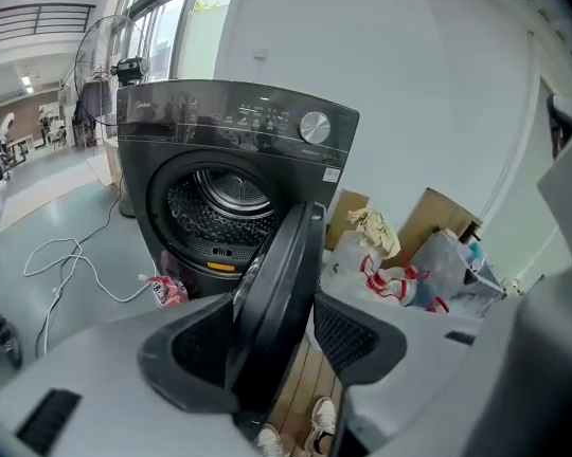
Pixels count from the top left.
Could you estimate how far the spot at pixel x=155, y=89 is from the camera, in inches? 7.9in
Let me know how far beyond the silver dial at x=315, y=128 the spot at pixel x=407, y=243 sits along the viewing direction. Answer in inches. 32.6in
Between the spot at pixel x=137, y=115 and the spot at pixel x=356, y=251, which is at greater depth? the spot at pixel x=356, y=251
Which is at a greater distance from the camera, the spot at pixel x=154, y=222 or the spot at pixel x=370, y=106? the spot at pixel x=370, y=106
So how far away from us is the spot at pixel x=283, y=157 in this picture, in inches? 12.8in
